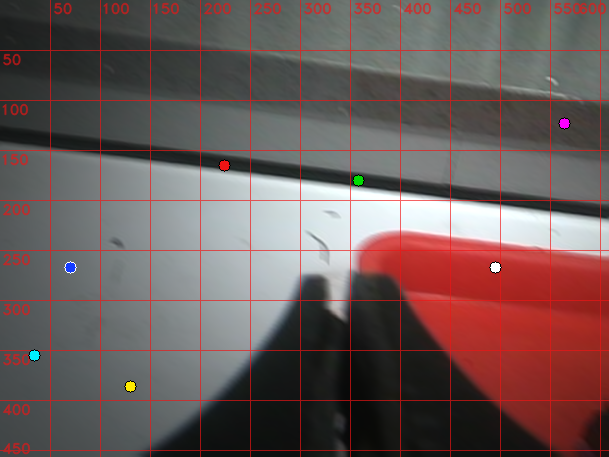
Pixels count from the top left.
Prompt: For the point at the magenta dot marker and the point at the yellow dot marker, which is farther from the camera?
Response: point at the magenta dot marker

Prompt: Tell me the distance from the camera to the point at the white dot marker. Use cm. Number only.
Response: 42.3

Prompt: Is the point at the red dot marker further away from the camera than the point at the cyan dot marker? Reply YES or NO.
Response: YES

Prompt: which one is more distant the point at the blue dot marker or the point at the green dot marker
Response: point at the green dot marker

